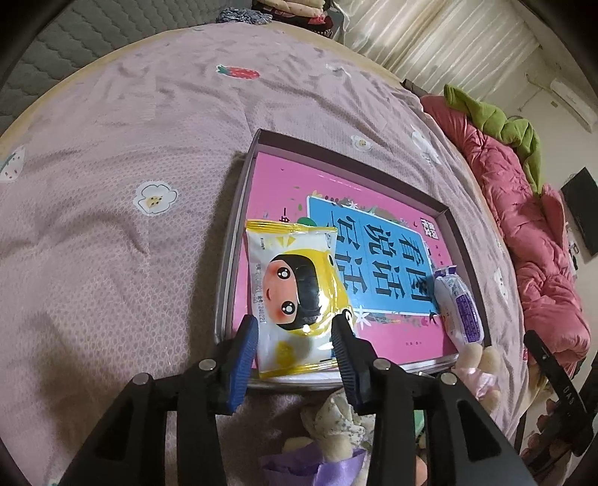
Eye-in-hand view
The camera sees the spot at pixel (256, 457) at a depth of 10 cm.
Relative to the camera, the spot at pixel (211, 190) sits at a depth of 18 cm.
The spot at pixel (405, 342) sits 18 cm from the camera.
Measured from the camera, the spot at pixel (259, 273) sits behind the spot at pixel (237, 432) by 5 cm.
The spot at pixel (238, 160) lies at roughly 21 cm from the camera.
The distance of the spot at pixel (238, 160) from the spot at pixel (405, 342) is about 23 cm.
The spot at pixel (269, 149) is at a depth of 22 cm.
